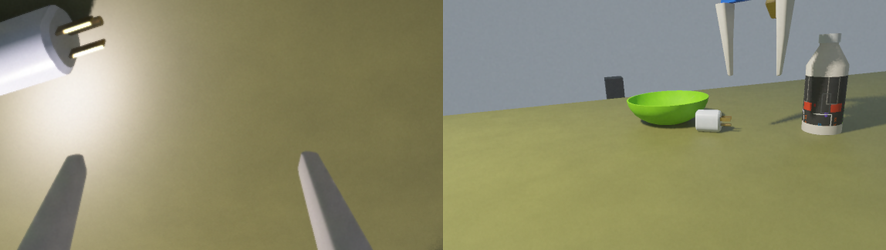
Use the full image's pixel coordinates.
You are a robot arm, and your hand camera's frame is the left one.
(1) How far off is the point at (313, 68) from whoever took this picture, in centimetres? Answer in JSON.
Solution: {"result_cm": 24}
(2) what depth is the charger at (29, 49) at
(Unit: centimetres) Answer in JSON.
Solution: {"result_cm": 17}
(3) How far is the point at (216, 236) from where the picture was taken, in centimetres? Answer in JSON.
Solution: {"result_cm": 34}
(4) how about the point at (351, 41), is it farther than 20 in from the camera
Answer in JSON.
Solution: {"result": false}
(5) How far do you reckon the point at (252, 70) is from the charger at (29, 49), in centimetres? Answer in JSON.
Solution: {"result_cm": 12}
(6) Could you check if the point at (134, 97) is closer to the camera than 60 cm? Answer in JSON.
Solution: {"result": true}
